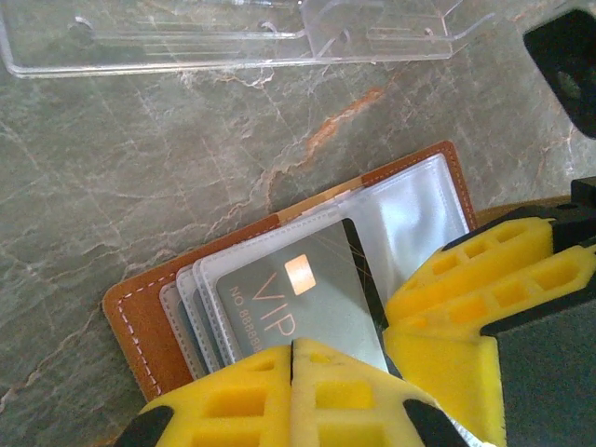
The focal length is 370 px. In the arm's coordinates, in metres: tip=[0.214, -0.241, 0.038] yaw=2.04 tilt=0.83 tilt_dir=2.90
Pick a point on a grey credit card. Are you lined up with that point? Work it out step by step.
Grey credit card: at (311, 289)
Spot straight below the gripper: (261, 348)
Gap right in the image ≈ 0.019 m
Gap up in the image ≈ 0.017 m
Image right, in the arm's axes = (cos(yaw), sin(yaw)) = (cos(2.04), sin(2.04)) = (-0.452, 0.892)
Image up, in the arm's axes = (-sin(yaw), cos(yaw)) = (-0.892, -0.452)
Move = gap right × image right + gap up × image up = 0.019 × (-0.452, 0.892) + 0.017 × (-0.892, -0.452) = (-0.024, 0.009) m
Target = tip + move = (0.214, -0.241) + (-0.024, 0.009) = (0.190, -0.232) m
Length of the move = √((-0.024)² + 0.009²) = 0.026 m
Lined up (within 0.02 m)? 0.026 ≥ 0.02, so no
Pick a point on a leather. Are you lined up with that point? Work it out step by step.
Leather: at (133, 309)
Spot straight below the gripper: (261, 348)
Gap right in the image ≈ -0.035 m
Gap up in the image ≈ 0.013 m
Image right, in the arm's axes = (cos(yaw), sin(yaw)) = (cos(2.04), sin(2.04)) = (-0.452, 0.892)
Image up, in the arm's axes = (-sin(yaw), cos(yaw)) = (-0.892, -0.452)
Move = gap right × image right + gap up × image up = -0.035 × (-0.452, 0.892) + 0.013 × (-0.892, -0.452) = (0.004, -0.037) m
Target = tip + move = (0.214, -0.241) + (0.004, -0.037) = (0.218, -0.278) m
Length of the move = √(0.004² + (-0.037)²) = 0.037 m
Lined up (within 0.02 m)? 0.037 ≥ 0.02, so no
